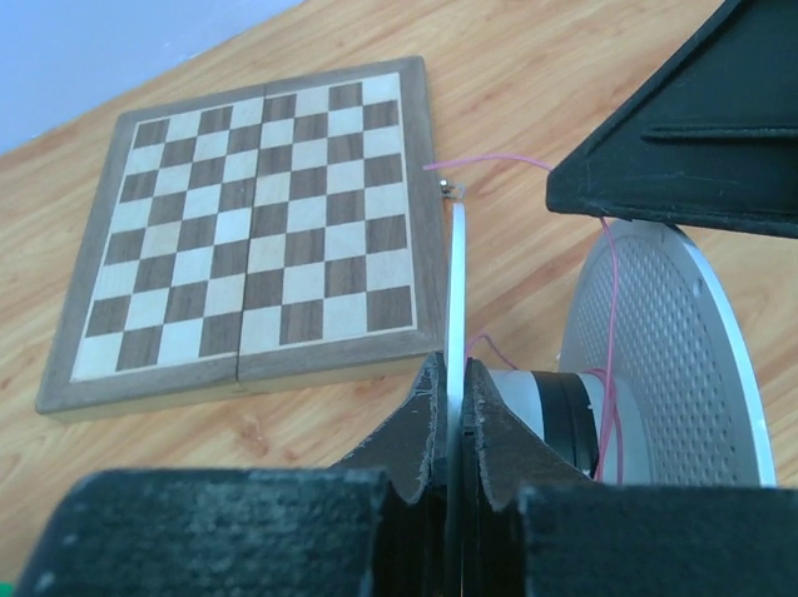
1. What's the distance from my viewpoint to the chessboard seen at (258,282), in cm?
38.2cm
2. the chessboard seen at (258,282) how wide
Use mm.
287mm
